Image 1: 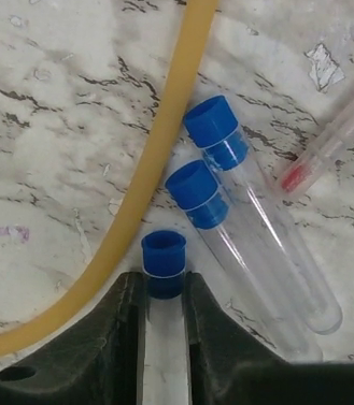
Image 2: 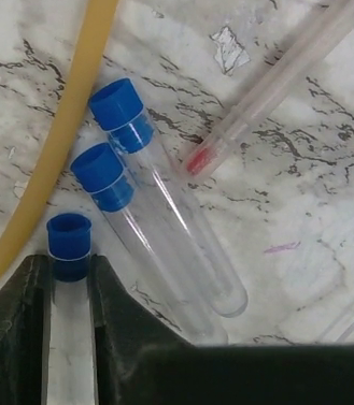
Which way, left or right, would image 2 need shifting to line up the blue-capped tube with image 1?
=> right
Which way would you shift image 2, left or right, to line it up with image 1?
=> right
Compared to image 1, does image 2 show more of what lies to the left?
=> no
